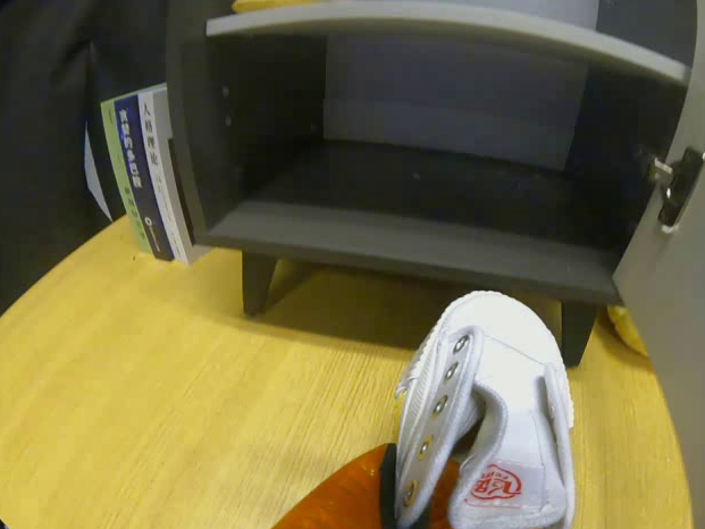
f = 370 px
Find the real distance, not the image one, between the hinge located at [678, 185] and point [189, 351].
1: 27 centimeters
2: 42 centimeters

2

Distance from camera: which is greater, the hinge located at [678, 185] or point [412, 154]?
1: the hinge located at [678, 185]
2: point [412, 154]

2

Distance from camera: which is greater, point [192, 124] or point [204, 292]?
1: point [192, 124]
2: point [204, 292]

2

